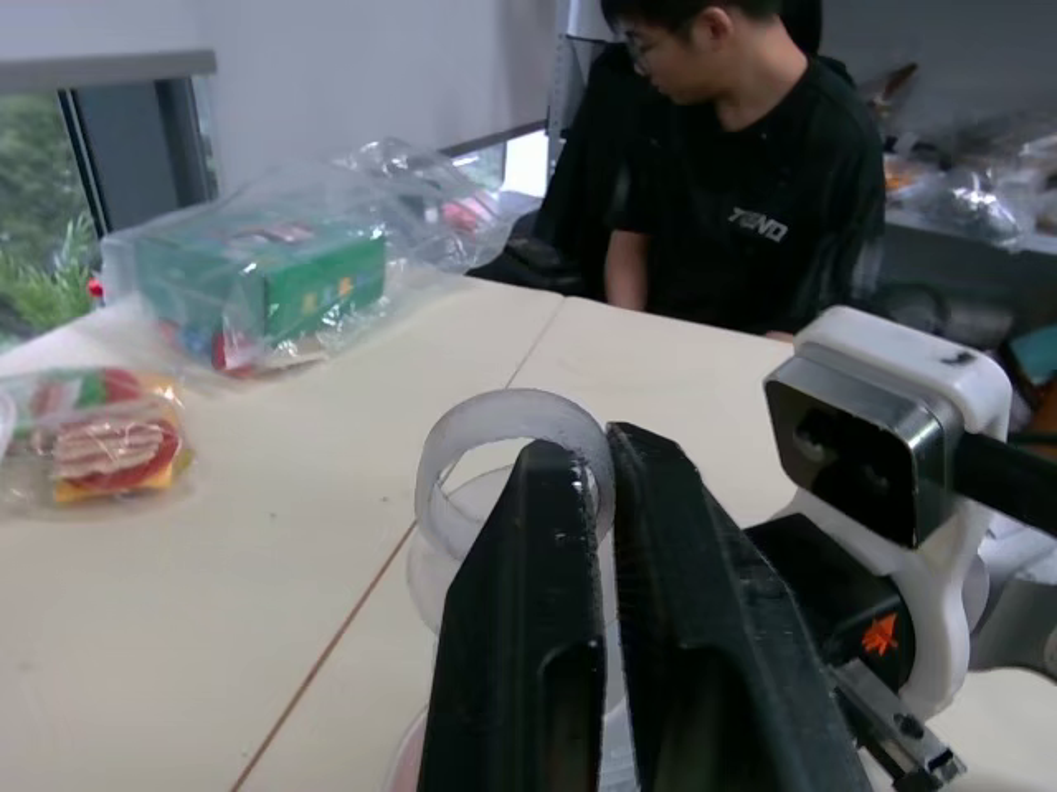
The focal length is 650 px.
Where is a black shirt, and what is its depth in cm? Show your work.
Position in the image: (762, 215)
Edges: (645, 234), (883, 175)
Span in the image = √((883 − 645)² + (234 − 175)²) = 245 px
True span ≈ 31.9 cm
Depth = focal length × true span / span in the image = 650 × 31.9 / 245 = 84.6 cm
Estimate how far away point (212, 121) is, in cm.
86.9
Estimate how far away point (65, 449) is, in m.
0.376
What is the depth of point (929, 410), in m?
0.134
